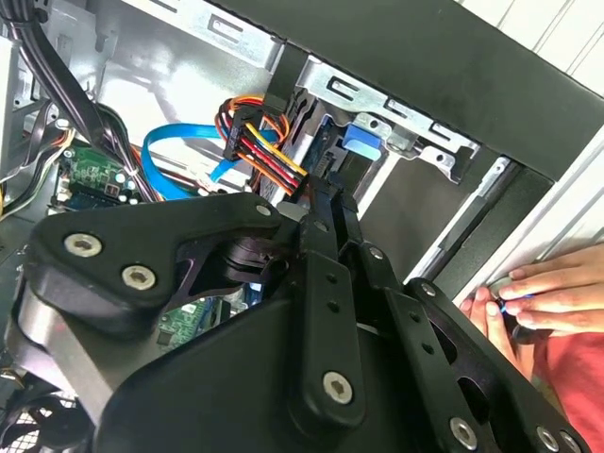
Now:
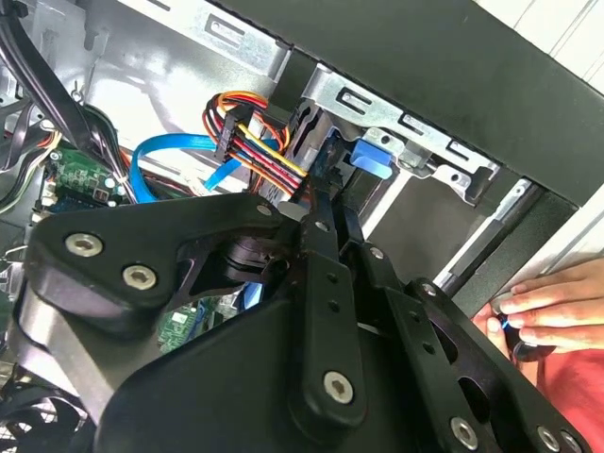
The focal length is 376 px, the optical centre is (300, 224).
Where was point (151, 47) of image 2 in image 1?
[155, 48]
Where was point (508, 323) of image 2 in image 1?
[506, 309]
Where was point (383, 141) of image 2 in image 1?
[372, 125]
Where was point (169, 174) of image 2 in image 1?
[176, 168]
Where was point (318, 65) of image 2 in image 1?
[309, 57]
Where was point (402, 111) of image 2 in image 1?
[387, 97]
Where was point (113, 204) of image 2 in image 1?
[124, 198]
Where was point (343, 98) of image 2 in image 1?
[333, 86]
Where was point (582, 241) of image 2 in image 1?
[579, 223]
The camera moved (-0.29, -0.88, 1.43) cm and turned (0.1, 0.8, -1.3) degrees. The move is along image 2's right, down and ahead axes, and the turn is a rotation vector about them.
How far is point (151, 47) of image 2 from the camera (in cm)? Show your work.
In image 1: (155, 48)
Lens distortion: small
With the camera's turn undone = (155, 48) rotated by (-0.1, -0.8, 1.3) degrees = (153, 45)
Disparity in x = 153 - 151 = 2 px, too small to triangulate
Estimated depth ≈ 26.6 cm
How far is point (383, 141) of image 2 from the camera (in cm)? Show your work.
In image 1: (372, 125)
Lens distortion: small
With the camera's turn undone = (372, 125) rotated by (-0.1, -0.8, 1.3) degrees = (369, 128)
Disparity in x = 369 - 383 = -14 px
Pixels from centre = 369 - 300 = 69 px
Depth = (focal length × move right - pixels from centre × move ahead) / disparity = (376 × (-0.29) - 69 × 1.43) / (-14) = (-109.04 - 98.67) / (-14) = -207.71 / (-14) = 14.8 cm
